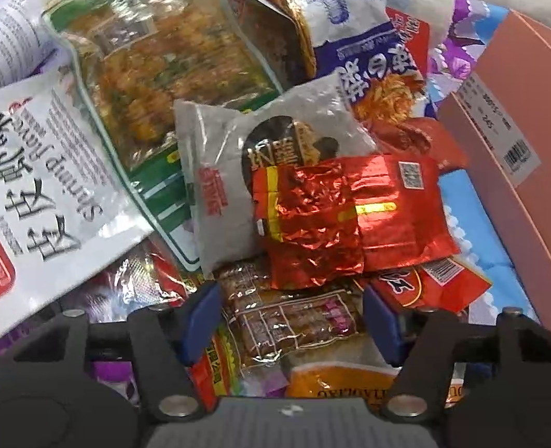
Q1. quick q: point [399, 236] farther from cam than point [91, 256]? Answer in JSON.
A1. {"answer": true}

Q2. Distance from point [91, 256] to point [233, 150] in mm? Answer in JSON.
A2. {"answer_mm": 74}

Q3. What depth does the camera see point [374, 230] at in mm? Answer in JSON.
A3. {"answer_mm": 170}

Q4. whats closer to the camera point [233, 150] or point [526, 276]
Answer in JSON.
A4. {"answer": "point [233, 150]"}

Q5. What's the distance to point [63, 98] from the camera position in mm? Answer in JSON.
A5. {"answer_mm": 161}

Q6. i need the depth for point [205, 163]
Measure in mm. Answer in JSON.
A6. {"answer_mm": 160}

